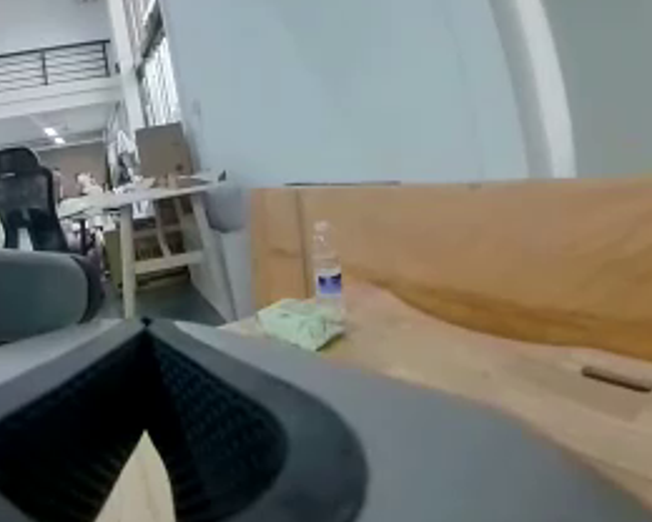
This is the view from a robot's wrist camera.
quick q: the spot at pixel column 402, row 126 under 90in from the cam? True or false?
true
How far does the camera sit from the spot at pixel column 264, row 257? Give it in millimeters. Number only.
1770
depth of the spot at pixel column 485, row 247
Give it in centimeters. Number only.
84.9
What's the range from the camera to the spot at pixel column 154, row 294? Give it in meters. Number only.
2.667
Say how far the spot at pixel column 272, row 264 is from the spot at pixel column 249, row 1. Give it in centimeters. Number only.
117.1
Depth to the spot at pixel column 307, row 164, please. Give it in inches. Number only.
55.6
